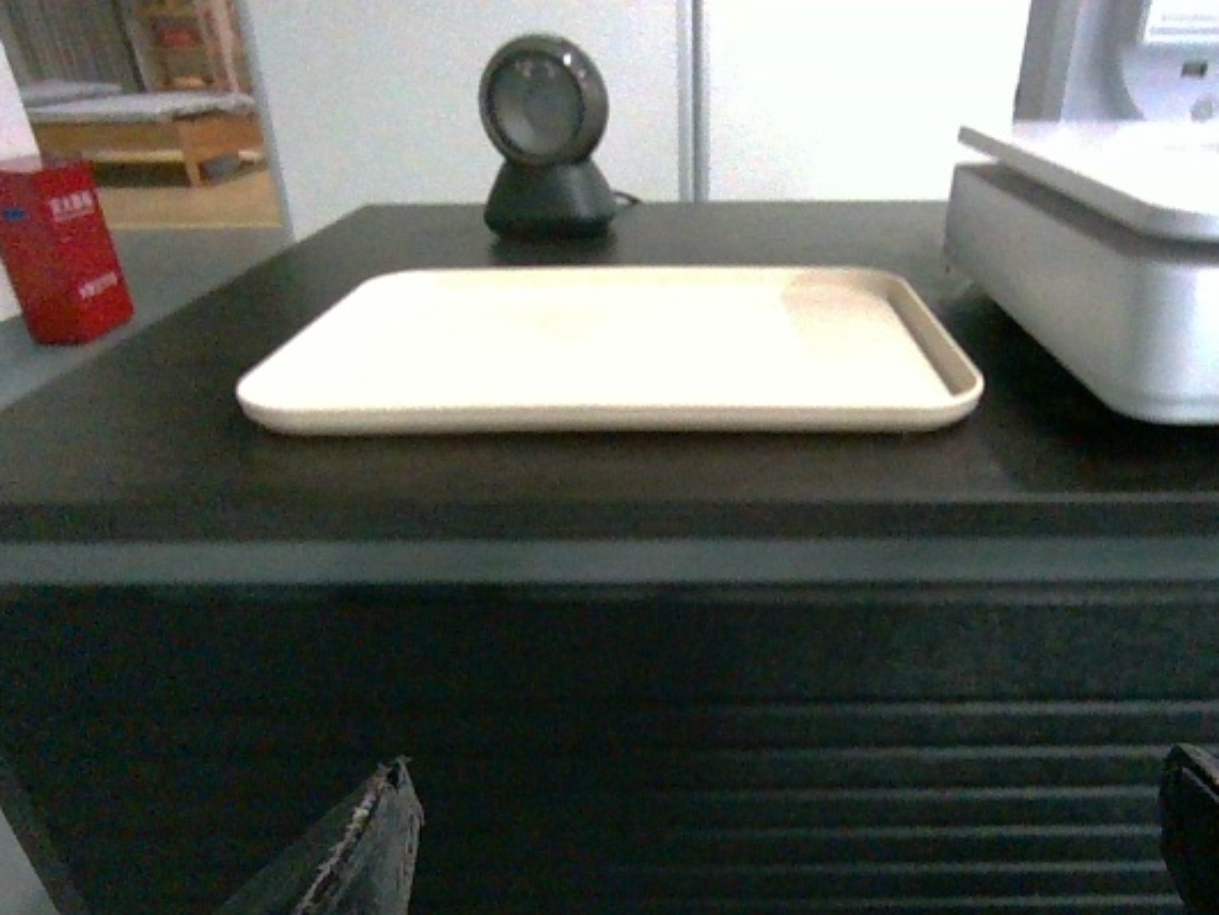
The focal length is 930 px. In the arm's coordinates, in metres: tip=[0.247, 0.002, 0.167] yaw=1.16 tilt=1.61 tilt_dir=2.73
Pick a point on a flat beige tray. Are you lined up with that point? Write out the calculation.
Flat beige tray: at (615, 347)
Going straight down, the gripper lands: below the image
Error right in the image ≈ -0.047 m
Error up in the image ≈ 0.374 m
Image right, in the arm's axes = (cos(yaw), sin(yaw)) = (cos(1.16), sin(1.16)) = (0.399, 0.917)
Image up, in the arm's axes = (-sin(yaw), cos(yaw)) = (-0.917, 0.399)
Move = error right × image right + error up × image up = -0.047 × (0.399, 0.917) + 0.374 × (-0.917, 0.399) = (-0.362, 0.106) m
Goal = tip + move = (0.247, 0.002) + (-0.362, 0.106) = (-0.115, 0.108) m
Length of the move = √((-0.362)² + 0.106²) = 0.377 m
Lined up (within 0.02 m)? 0.377 ≥ 0.02, so no
